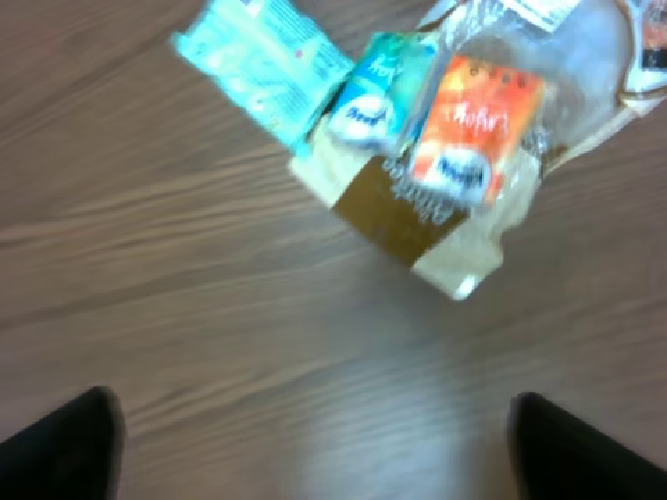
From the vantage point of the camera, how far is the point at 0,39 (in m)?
0.34

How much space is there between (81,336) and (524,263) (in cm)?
35.1

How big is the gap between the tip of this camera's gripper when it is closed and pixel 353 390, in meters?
0.26

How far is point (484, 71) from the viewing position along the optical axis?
0.792ft

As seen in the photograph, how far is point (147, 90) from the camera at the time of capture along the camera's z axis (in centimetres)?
32.8

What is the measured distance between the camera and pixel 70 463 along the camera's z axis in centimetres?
7.7

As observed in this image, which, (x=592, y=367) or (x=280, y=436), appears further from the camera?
(x=280, y=436)

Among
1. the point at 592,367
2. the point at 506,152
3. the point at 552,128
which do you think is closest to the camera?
the point at 506,152

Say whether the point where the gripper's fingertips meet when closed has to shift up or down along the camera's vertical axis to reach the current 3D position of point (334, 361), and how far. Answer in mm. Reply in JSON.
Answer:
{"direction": "down", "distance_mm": 50}

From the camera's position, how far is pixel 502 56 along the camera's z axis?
26.7cm

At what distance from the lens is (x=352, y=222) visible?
31.2 cm

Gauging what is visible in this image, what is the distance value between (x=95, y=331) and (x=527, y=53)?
14.72 inches

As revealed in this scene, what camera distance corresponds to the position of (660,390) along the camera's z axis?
1.016 feet

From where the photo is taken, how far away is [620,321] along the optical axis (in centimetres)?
30.7

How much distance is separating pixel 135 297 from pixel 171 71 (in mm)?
176

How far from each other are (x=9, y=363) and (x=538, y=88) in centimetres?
45.5

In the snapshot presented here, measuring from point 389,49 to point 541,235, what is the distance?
157 mm

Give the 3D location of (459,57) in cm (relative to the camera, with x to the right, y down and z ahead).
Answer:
(6.9, -10.6, 24.8)

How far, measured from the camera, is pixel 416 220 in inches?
11.37

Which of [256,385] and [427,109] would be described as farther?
[256,385]

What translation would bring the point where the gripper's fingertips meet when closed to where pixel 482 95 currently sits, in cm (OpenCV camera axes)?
(8.2, -11.7, 14.6)

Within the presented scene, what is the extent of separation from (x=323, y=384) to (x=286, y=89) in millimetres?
214

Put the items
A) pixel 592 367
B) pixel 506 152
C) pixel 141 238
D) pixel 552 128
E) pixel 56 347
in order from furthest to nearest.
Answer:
pixel 56 347
pixel 141 238
pixel 592 367
pixel 552 128
pixel 506 152

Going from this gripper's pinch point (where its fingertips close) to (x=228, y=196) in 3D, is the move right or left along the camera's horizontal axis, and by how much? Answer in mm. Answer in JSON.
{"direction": "left", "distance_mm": 76}

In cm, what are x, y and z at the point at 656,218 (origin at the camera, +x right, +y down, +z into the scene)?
(20.9, -2.0, 29.3)

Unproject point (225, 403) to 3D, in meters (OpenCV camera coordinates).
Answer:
(-0.086, 0.123, 0.359)

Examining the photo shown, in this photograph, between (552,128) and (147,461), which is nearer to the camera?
(552,128)
